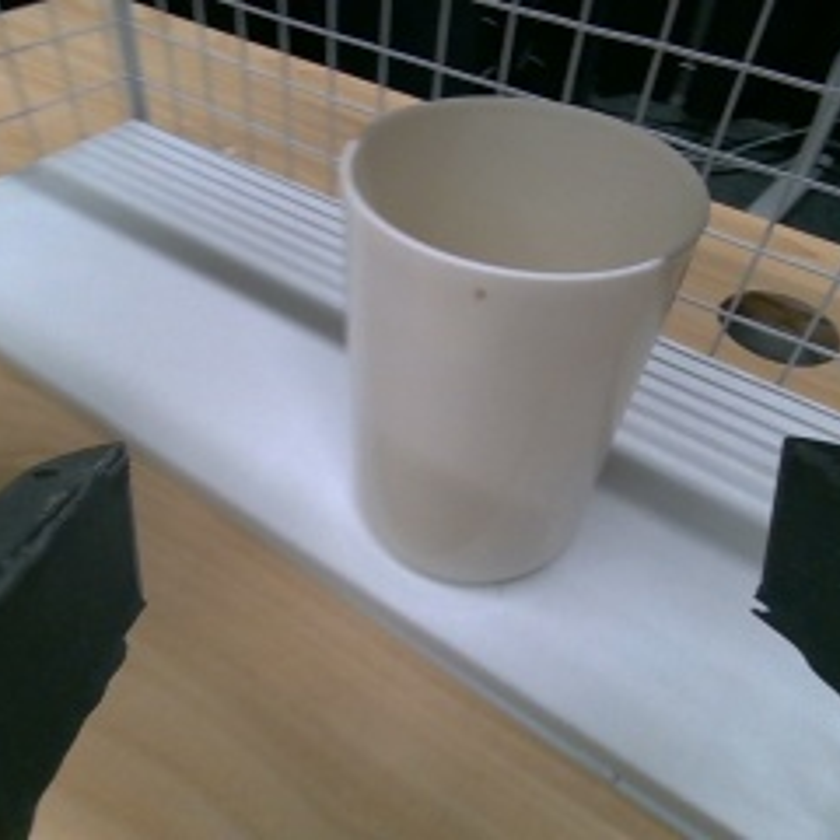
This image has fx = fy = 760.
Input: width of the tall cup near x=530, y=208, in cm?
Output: I'd say 6.1 cm.
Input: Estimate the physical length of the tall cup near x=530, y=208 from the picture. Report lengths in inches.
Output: Roughly 4.4 in at its longest.
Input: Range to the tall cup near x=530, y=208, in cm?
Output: Its depth is about 18.8 cm.
